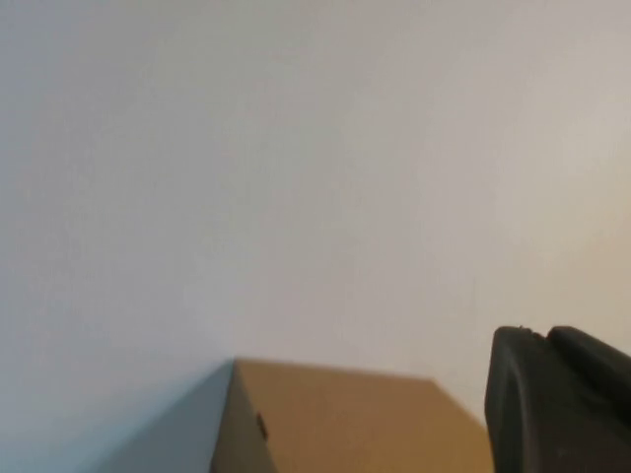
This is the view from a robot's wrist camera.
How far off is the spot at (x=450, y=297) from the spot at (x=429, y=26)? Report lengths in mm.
275
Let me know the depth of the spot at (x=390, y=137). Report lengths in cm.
56.8
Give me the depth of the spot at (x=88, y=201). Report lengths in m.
0.485
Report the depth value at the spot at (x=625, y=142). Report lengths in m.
0.674
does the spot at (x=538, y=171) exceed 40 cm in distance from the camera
Yes
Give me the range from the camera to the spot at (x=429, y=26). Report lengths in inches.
21.8
